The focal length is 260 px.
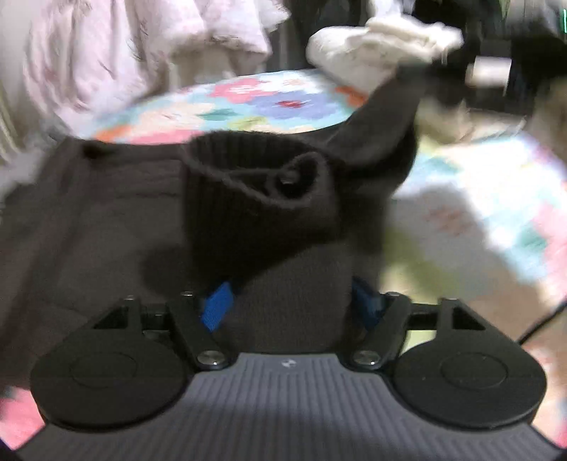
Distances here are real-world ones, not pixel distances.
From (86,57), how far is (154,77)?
21.2 centimetres

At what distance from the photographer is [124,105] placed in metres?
0.471

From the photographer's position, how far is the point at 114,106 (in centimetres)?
47.0

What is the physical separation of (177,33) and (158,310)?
658 mm

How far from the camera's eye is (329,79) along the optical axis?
634mm

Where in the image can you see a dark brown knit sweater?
(266, 213)

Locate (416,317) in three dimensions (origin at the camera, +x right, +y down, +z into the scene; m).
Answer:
(0.047, 0.035, 0.085)

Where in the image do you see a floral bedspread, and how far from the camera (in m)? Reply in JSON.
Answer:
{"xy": [248, 103], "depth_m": 0.462}

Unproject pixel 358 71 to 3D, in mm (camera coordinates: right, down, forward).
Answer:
(153, -323, 492)

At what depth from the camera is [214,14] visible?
48.0 centimetres

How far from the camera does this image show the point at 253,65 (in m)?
0.746

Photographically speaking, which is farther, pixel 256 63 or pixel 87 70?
pixel 256 63

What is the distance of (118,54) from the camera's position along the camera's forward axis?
0.464 m

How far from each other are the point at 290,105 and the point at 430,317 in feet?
1.517

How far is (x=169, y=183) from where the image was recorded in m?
0.246

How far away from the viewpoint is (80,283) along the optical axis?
15.8cm

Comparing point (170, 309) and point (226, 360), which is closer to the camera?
point (226, 360)

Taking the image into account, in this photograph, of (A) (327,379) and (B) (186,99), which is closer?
(A) (327,379)

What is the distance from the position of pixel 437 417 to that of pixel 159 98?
2.026 ft
